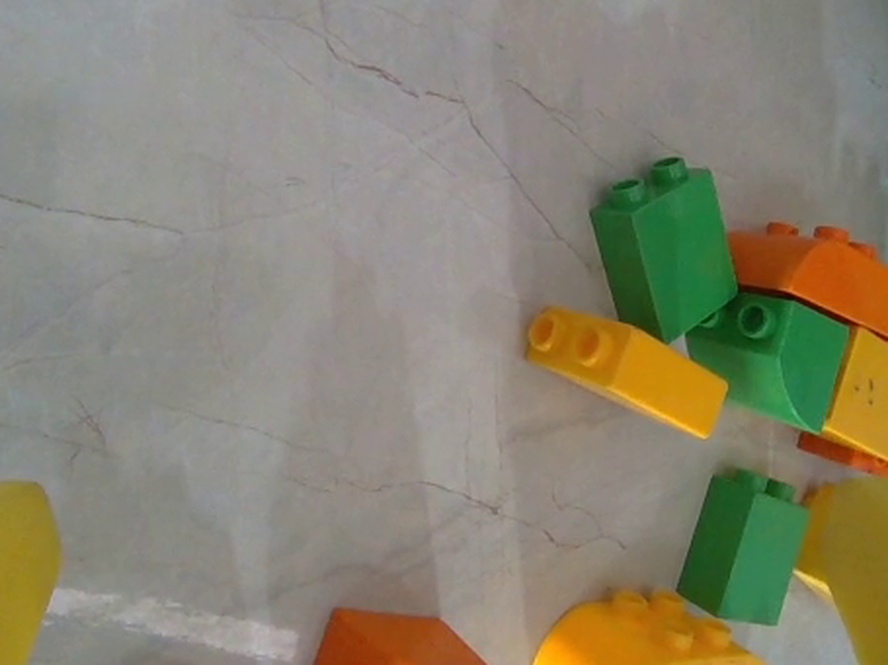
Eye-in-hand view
If the arms must not cross, with one working from the image's left and the other from its right, which object goes to the right arm, the square yellow brick at (879, 375) or the small green brick at (658, 223)?
[1] the square yellow brick [2] the small green brick
Answer: 1
Suppose the smaller yellow brick at (609, 355) gets nudged to the right in the picture; would it end up more centred?
[1] no [2] yes
Answer: 1
With 12 o'clock as straight ahead, which is closer to the direction of the smaller yellow brick at (609, 355) for a viewer at the camera looking where it looks: 3 o'clock or 9 o'clock?
[1] 3 o'clock [2] 9 o'clock
Answer: 1
Suppose a robot drags the small green brick at (658, 223) a little to the right. Relative to the image, is that away from the centre or toward the centre?
[1] toward the centre [2] away from the centre
Answer: 2
To move the square yellow brick at (879, 375) farther from the frame's centre, would a left or right pan of the camera help?
[1] left [2] right
Answer: 1
